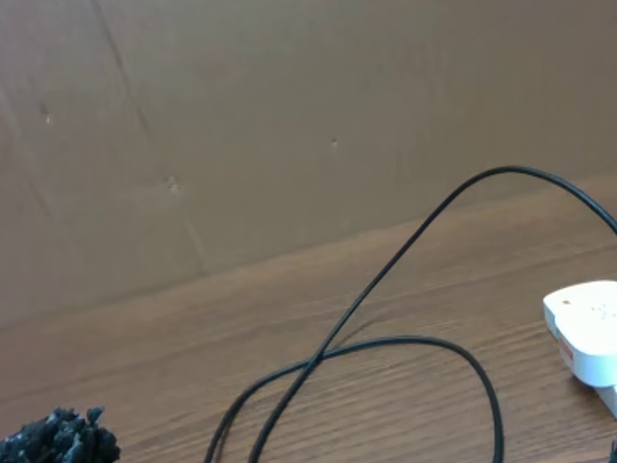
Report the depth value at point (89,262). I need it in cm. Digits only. 66.6
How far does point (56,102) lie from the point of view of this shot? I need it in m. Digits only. 0.600
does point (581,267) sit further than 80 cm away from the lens No.
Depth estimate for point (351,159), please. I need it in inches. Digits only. 23.9
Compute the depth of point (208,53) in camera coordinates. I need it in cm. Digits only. 57.3
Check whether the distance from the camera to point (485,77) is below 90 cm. Yes.
